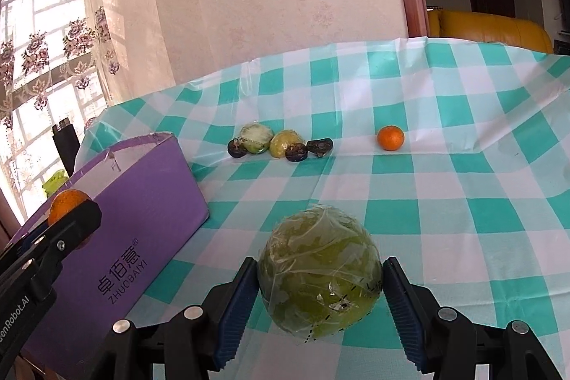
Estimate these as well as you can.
- Give me the width of the green fruit at (x=320, y=268), please.
- Approximately 5.4 centimeters
- Between the purple box at (x=145, y=190) and the orange at (x=390, y=137), how far is it?
- Approximately 32.6 centimeters
- Give the depth of the orange at (x=390, y=137) relative to the camera.
- Approximately 36.4 centimeters
- Which is further off, the purple box at (x=145, y=190) or the green fruit at (x=320, y=268)?
- The purple box
